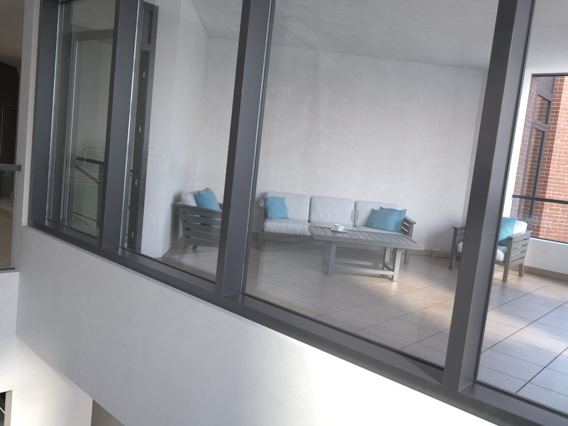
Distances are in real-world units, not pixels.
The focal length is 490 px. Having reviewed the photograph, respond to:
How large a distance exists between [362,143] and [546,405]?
116 cm

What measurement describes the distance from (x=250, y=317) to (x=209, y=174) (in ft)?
2.81

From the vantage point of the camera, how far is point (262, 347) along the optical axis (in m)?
2.23

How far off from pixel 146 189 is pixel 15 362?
232 cm

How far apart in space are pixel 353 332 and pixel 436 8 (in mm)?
1335

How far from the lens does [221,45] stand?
2678mm

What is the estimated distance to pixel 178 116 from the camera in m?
2.94

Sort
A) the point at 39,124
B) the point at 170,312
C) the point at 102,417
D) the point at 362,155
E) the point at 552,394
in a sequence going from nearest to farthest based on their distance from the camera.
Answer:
the point at 552,394, the point at 362,155, the point at 170,312, the point at 39,124, the point at 102,417

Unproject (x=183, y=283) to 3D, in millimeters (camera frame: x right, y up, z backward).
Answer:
(-549, -385, -2699)

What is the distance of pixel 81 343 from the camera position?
3413mm

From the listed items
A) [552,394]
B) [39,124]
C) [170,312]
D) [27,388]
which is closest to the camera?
[552,394]

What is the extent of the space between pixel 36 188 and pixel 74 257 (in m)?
1.00

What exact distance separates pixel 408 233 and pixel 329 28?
983mm

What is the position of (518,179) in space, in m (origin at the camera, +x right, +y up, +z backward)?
(0.79, 0.11, -1.66)

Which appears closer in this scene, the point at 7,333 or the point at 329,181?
the point at 329,181

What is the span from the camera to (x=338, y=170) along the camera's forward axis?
216 centimetres

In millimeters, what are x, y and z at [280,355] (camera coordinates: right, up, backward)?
(-13, -624, -2158)

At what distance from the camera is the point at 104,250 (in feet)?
10.8

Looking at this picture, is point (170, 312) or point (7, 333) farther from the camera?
point (7, 333)

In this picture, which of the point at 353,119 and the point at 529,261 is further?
the point at 353,119

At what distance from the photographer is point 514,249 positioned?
167 cm

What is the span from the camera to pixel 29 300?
13.2 ft

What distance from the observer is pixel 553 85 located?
1585mm
